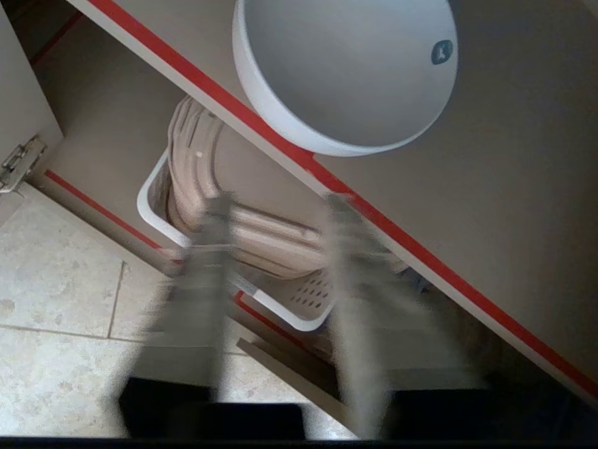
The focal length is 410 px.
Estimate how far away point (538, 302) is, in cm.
28.6
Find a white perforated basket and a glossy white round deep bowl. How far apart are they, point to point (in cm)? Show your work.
White perforated basket: at (297, 298), depth ≈ 53.6 cm
Glossy white round deep bowl: at (347, 61), depth ≈ 22.8 cm
Gap in the image plane ≈ 18.6 cm
Depth gap = 53.6 - 22.8 = 30.8 cm
Straight-line distance = sqrt(gap in the image plane^2 + depth gap^2) = sqrt(18.6^2 + 30.8^2) = 36.0 cm
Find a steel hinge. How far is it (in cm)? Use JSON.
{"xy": [23, 158], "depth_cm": 48.0}
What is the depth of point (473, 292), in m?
0.27
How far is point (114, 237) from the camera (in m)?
0.59
